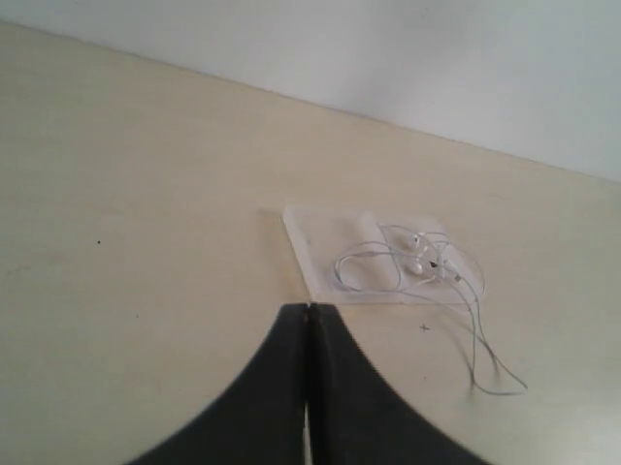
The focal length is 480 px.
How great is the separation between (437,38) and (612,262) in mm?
394

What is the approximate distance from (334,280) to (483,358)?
0.485 feet

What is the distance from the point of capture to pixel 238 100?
1.995ft

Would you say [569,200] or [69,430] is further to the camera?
[569,200]

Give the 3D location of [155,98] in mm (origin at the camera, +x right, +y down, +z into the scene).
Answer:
(-171, -125, 535)

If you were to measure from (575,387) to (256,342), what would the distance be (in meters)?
0.305

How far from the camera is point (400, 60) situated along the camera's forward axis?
0.669 meters

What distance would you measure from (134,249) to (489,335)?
12.81 inches

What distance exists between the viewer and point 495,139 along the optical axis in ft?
2.666

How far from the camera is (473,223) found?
60.2 cm

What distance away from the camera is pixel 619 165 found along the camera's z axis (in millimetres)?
925

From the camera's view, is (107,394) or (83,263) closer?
(107,394)

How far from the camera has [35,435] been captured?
248 millimetres

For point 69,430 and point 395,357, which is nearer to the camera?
point 69,430

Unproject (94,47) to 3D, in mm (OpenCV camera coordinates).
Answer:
(-251, -191, 565)

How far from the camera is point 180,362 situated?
1.015ft

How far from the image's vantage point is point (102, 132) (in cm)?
45.4
